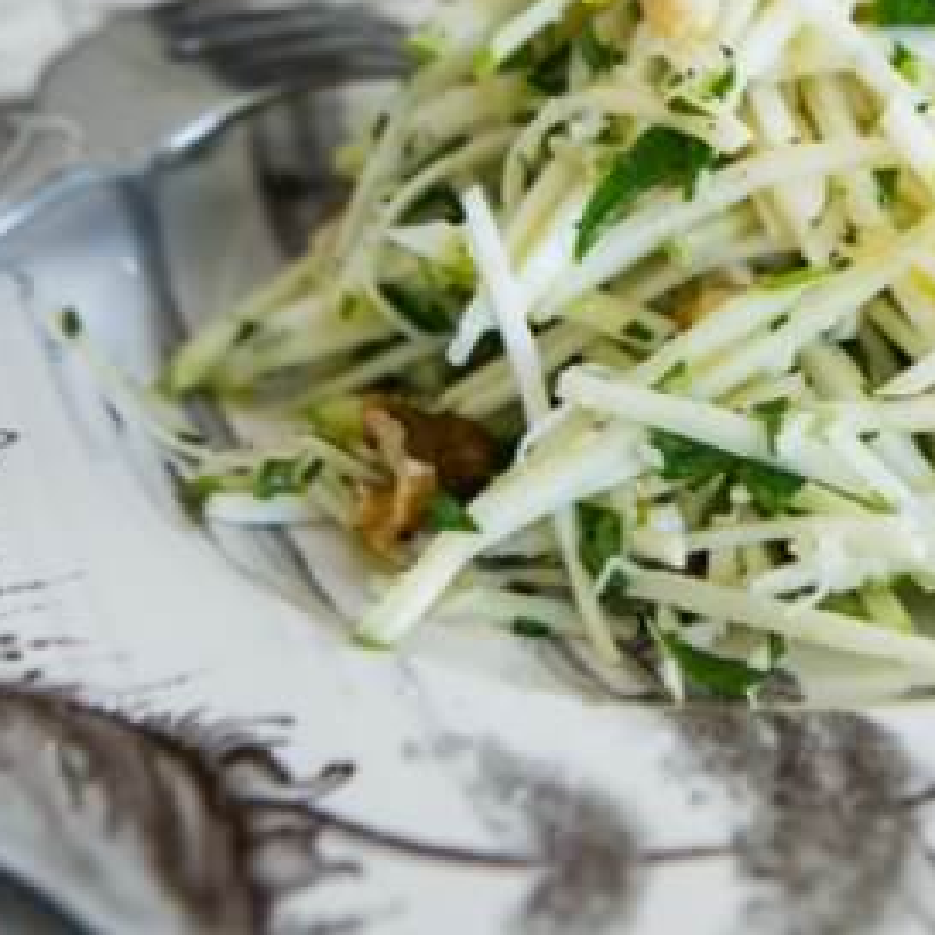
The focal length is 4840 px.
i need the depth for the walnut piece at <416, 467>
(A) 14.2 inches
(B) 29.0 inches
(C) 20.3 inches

(C)

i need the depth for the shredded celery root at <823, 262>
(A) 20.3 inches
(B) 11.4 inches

(A)

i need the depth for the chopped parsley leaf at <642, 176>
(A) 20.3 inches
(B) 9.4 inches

(A)

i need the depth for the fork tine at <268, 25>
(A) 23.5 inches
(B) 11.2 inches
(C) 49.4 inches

(A)

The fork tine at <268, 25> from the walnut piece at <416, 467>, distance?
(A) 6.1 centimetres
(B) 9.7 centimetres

(B)

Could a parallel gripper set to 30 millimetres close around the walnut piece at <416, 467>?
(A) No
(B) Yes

(B)

